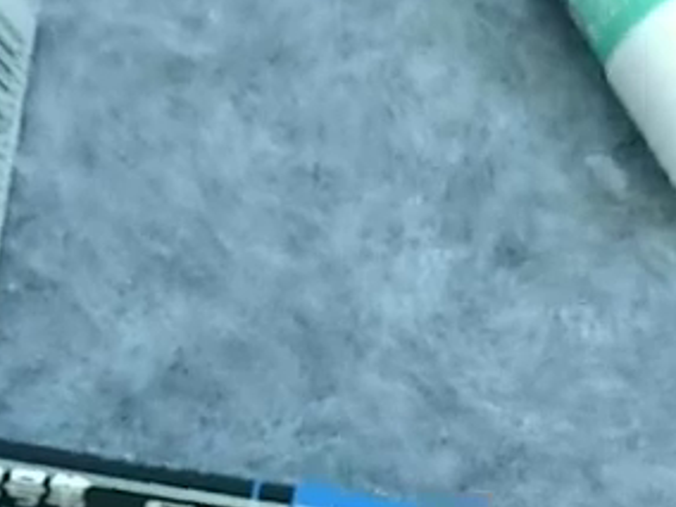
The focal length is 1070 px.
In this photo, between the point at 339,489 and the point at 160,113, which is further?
the point at 160,113

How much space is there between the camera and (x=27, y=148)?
0.161 m

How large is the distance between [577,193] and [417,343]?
0.103 feet

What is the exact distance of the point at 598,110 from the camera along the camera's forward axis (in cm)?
15.3

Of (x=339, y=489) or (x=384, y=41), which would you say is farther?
(x=384, y=41)

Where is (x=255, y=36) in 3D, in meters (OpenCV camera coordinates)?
(-0.011, -0.031, 0.161)

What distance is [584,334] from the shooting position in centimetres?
14.5

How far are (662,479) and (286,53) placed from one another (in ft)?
0.264

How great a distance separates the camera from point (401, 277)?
15.0 centimetres

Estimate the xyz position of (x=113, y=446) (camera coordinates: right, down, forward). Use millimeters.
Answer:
(-30, 26, 149)

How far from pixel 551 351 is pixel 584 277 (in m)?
0.012

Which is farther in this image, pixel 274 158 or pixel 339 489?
pixel 274 158

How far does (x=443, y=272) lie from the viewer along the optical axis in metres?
0.150

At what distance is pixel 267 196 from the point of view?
0.155 meters

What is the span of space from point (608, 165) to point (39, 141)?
8.0cm

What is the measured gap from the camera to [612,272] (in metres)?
0.147

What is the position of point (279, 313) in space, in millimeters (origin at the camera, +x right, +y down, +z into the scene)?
(-8, 8, 151)

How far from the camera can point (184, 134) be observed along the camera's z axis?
15.9cm

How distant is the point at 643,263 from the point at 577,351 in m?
0.016

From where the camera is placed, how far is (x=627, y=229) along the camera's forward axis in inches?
5.84
